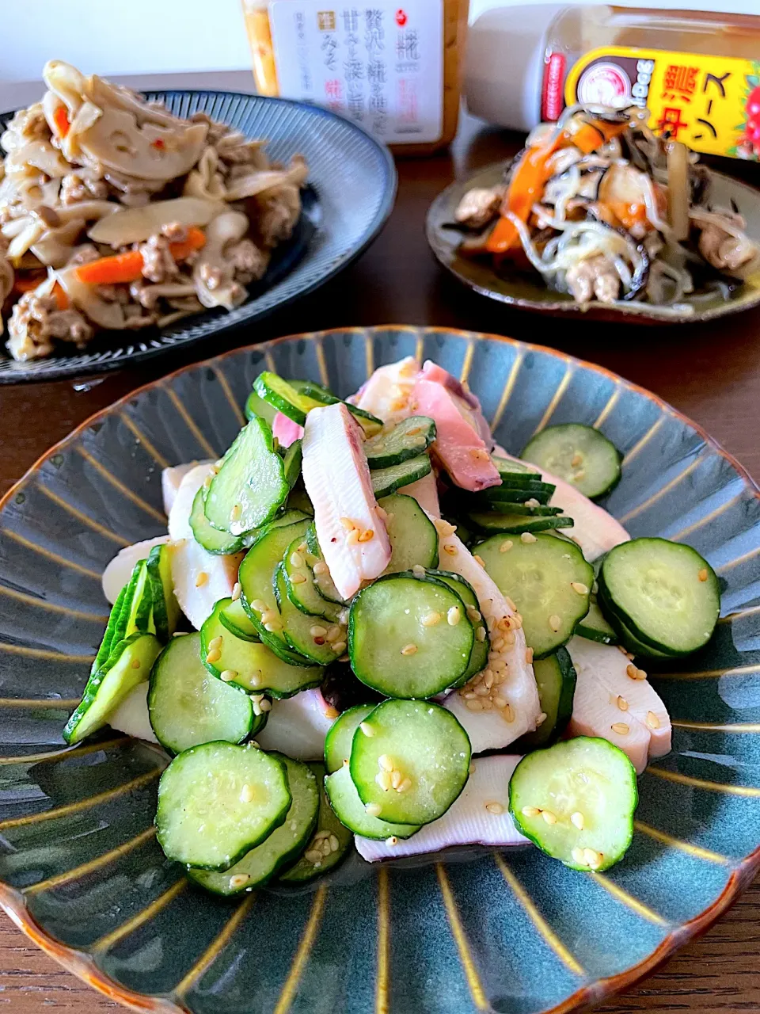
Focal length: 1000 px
Estimate the distance from the camera to the white squid piece located at (x=343, y=499).
=> ~0.211 m
Are the camera and the cucumber slice with seeds located at (x=220, y=803) separated by more than 0.32 m?
=> Nope
Could you work out the distance between the cucumber slice with seeds located at (x=220, y=803) and the white squid piece located at (x=343, y=499)?
=> ~0.066 m
